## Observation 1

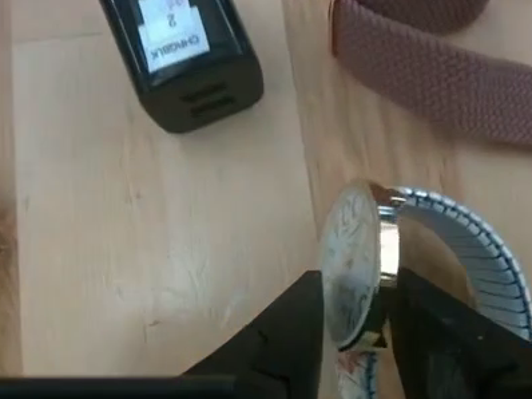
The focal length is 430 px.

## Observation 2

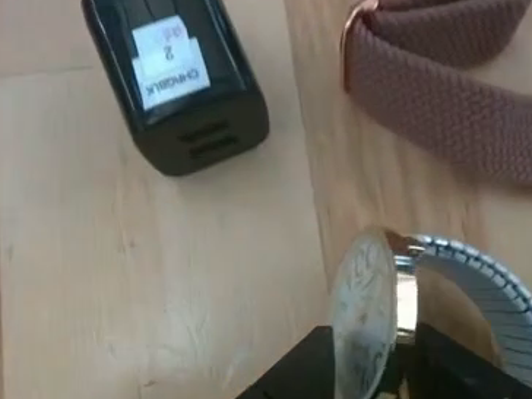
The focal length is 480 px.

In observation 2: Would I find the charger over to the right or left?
Left.
